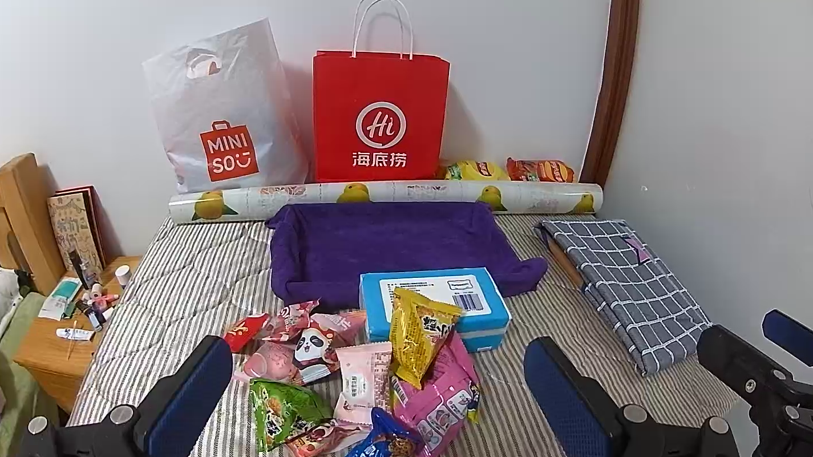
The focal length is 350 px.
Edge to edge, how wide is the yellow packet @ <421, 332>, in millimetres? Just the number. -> 51
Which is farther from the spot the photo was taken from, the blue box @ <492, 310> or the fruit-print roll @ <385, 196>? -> fruit-print roll
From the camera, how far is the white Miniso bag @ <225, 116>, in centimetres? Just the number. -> 49.1
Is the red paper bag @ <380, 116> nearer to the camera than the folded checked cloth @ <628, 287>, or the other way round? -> folded checked cloth
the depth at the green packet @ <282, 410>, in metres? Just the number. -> 0.259
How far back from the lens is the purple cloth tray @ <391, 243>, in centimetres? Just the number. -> 54.9
